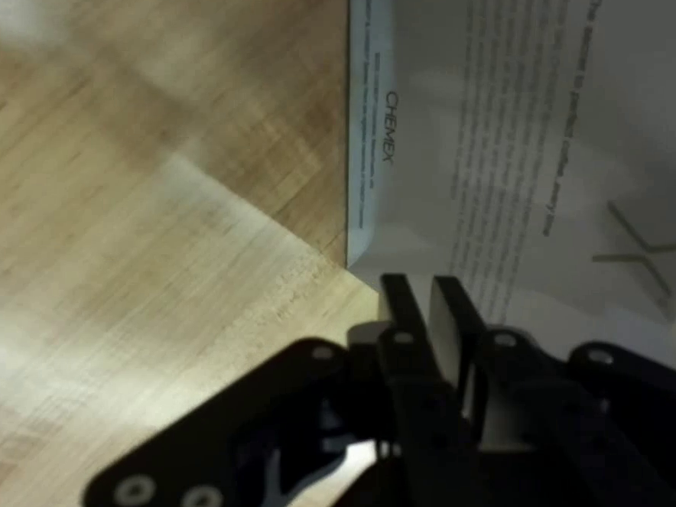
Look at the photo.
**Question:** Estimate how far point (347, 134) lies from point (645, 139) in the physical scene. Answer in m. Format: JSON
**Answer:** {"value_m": 0.124}

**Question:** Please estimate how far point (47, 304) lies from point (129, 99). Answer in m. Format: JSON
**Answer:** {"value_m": 0.074}

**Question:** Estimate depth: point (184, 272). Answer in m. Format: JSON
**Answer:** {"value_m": 0.214}

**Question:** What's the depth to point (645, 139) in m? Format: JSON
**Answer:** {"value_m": 0.134}

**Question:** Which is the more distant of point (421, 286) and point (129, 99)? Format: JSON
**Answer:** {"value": "point (421, 286)"}

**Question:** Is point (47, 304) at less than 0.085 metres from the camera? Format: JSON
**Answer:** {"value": false}

